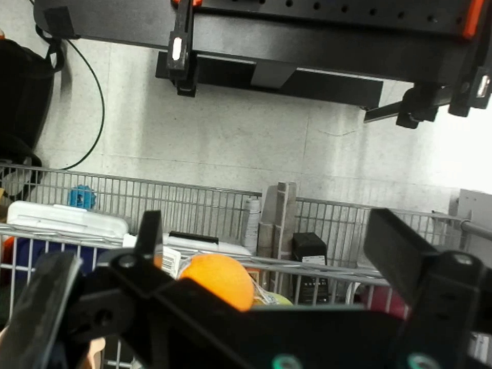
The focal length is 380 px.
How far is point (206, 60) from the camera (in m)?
1.04
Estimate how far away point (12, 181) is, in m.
1.16
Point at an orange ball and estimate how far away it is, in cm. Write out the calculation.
Pixel: (218, 273)
Edges: (190, 260), (254, 294)
Apparent span = sqrt((254 - 190)**2 + (294 - 260)**2) = 72 px
Physical span ~ 7.3 cm
Depth = focal length * physical span / apparent span = 380 * 7.3 / 72 = 38.5 cm
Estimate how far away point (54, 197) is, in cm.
117.6
